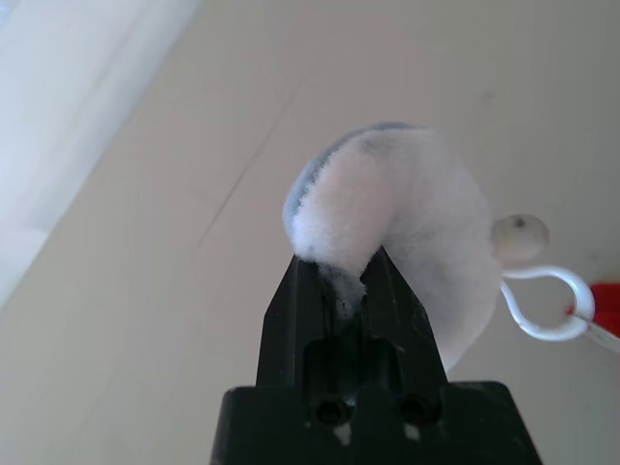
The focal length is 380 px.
What's the depth of point (511, 286) in this frame?

20.6 centimetres

Is the gap between the camera and point (416, 340) smaller than 6 centimetres? Answer yes or no.

no

What's the camera depth reading for point (277, 308)?

9.8 centimetres

Depth comparison between point (472, 164) and point (326, 258): which is farther?

point (472, 164)

How much distance separates the camera from point (358, 276)?

11.1 centimetres

What's the distance to point (372, 143) from the camera position?

12.3 centimetres

